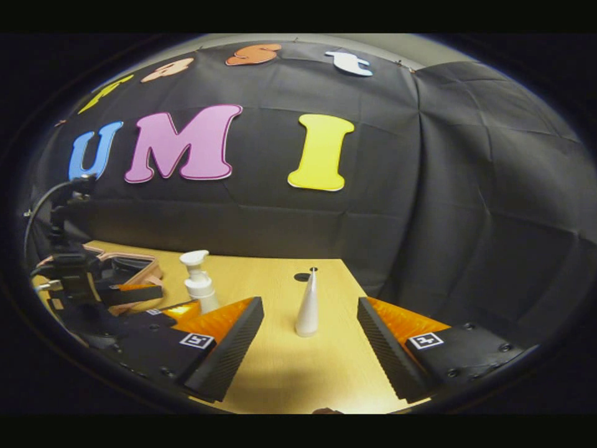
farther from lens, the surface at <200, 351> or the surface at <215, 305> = the surface at <215, 305>
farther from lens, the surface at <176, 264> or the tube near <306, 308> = the surface at <176, 264>
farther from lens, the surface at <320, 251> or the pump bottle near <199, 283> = the surface at <320, 251>
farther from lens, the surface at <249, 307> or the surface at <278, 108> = the surface at <278, 108>
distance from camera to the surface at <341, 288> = 42.8 cm
